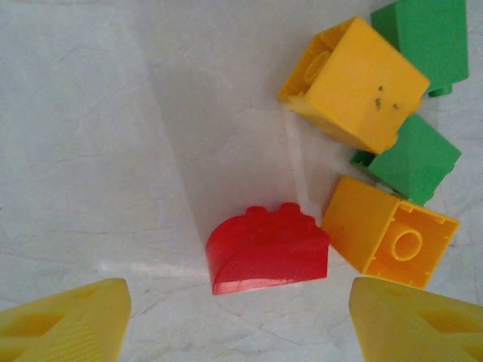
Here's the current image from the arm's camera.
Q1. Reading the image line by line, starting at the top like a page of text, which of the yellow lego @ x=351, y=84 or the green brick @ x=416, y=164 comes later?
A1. the green brick

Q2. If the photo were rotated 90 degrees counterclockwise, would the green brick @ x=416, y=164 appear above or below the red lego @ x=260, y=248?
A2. above

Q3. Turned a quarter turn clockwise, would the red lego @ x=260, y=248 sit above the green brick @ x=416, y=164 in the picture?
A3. yes

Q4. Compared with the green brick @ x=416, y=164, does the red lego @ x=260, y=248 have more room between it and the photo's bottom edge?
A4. no

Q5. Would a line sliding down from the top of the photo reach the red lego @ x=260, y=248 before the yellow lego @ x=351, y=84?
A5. no

